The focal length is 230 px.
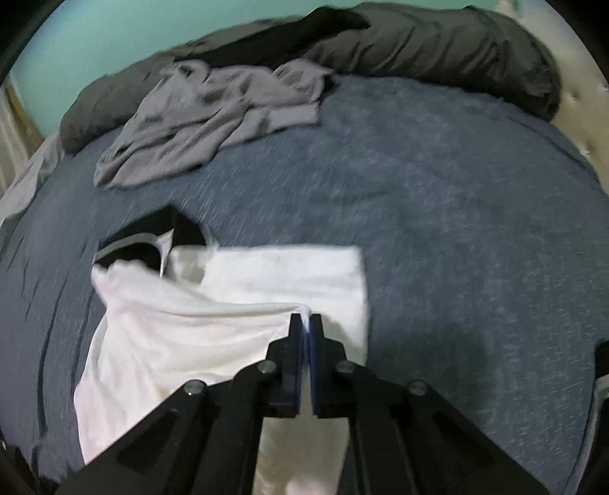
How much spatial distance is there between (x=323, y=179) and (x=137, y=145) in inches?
13.41

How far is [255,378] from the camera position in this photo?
0.07 meters

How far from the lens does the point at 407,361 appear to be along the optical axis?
0.13m

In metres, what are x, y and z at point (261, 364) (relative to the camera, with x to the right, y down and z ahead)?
(-0.016, 0.037, 0.077)

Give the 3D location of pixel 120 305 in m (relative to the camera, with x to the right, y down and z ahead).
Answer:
(-0.140, 0.034, 0.134)

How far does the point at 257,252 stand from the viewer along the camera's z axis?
180mm

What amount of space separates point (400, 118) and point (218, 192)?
0.938 ft

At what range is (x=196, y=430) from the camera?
4.8 centimetres

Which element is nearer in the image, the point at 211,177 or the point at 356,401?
the point at 356,401

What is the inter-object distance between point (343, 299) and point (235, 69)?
506 millimetres

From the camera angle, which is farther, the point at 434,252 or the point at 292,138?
the point at 292,138

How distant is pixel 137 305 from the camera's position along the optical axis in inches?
5.16

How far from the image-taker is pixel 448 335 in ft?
0.44

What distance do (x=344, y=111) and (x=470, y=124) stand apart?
22.1 centimetres

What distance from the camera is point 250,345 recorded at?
12.9 centimetres

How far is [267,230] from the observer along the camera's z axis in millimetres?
200

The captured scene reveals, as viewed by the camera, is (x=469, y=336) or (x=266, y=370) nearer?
(x=266, y=370)

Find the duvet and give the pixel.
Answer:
[437,50]
